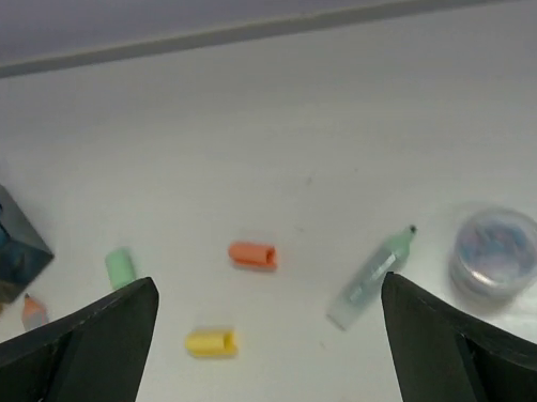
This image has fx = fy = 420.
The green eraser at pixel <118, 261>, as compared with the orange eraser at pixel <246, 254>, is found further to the left in the image.
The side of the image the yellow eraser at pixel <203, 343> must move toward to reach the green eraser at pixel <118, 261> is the left.
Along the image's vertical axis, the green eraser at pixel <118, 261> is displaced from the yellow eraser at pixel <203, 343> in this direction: up.
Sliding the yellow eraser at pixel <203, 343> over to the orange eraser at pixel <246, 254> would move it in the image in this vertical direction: up.
